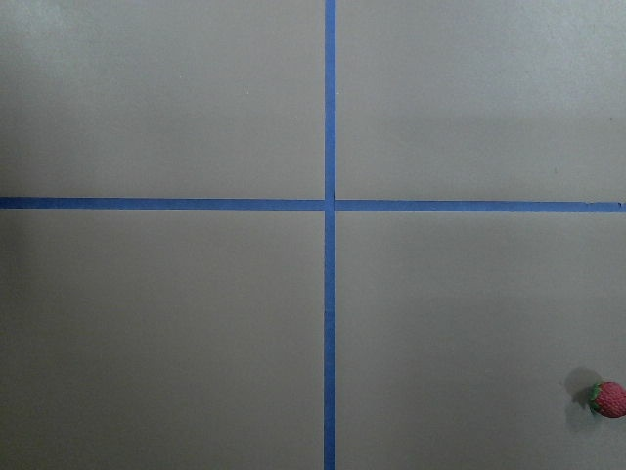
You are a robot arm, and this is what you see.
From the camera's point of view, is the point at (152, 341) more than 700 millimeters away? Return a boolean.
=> False
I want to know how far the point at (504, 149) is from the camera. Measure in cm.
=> 41.3 centimeters.
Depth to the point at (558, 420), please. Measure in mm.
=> 405 millimeters.
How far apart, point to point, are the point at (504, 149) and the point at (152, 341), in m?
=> 0.357 meters.
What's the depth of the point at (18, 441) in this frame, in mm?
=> 390 millimeters.
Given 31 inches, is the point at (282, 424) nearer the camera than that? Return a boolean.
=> True
